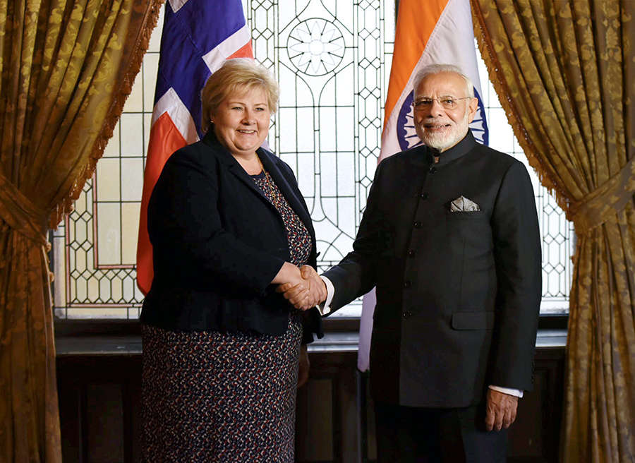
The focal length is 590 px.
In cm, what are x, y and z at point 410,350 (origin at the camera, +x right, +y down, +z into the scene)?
(29, 36, 179)

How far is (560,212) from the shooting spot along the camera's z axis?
9.82 feet

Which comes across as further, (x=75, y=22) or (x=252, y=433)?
(x=75, y=22)

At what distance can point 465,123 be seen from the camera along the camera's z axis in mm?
1857

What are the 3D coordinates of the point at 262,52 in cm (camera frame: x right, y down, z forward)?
(-28, -90, 296)

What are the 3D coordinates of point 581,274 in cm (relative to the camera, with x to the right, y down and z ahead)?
(112, 18, 250)

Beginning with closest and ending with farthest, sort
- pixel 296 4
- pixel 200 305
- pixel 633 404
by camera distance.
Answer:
pixel 200 305
pixel 633 404
pixel 296 4

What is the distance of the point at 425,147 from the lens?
1.98 m

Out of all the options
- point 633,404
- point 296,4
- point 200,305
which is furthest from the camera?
point 296,4

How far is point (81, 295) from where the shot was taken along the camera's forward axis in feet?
9.71

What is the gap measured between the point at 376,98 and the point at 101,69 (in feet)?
4.25

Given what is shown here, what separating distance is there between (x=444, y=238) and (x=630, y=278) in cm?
119

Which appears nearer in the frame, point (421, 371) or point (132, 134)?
point (421, 371)

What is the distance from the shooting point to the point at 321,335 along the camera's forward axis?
2.06 metres

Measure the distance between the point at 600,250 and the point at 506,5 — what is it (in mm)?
1125

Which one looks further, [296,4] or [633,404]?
[296,4]

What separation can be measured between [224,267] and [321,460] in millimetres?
1455

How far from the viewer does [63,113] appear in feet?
8.35

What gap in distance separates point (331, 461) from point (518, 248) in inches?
61.6

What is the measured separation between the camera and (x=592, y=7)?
2562mm

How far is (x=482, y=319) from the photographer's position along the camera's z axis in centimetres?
178

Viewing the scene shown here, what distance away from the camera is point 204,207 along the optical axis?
176 centimetres

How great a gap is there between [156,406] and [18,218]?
1.17 metres
